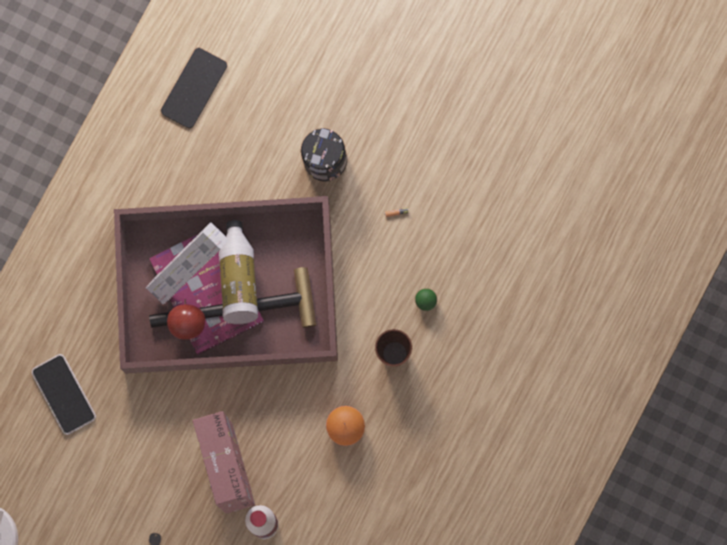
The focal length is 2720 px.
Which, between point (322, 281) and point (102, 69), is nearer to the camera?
point (322, 281)

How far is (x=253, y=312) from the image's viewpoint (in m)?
4.997

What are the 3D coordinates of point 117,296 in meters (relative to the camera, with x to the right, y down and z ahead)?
(-0.455, 0.045, 5.036)

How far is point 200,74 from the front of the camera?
5168mm

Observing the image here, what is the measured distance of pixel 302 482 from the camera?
5.041m

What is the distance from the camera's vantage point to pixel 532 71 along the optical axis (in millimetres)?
5153

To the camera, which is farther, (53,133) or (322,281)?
(53,133)

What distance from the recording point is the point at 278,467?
5.047 metres

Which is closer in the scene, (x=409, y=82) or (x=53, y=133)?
(x=409, y=82)

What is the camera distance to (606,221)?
5.100 metres

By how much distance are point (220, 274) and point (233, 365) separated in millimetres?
174

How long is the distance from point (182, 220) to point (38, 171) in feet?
3.396

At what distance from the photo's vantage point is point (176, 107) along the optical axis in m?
5.159

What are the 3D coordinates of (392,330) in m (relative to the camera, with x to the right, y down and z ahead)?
(0.053, 0.106, 4.995)

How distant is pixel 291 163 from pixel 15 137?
1154 mm

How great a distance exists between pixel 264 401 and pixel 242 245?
295mm

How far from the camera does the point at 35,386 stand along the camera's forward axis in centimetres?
509.0
